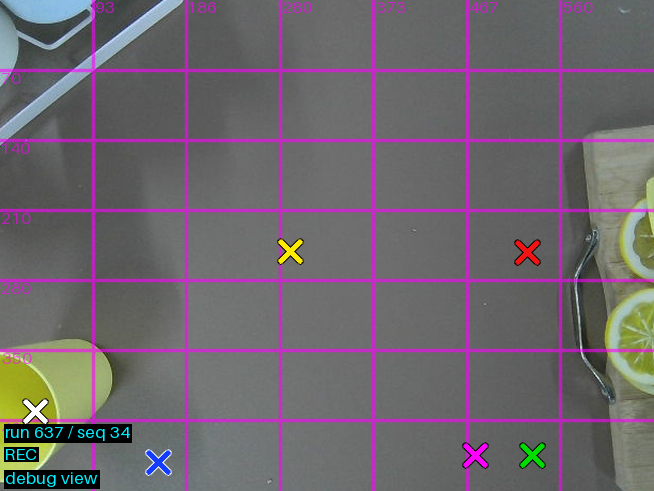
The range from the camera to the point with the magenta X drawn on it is 14in.
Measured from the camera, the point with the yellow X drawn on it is 14in away.
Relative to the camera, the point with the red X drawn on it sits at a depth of 13in.
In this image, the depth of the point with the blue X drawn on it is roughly 14in.
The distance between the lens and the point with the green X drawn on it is 13in.
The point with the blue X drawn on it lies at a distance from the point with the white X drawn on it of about 4in.
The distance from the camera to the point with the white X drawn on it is 13in.
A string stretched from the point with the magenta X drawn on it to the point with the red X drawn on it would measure 6in.
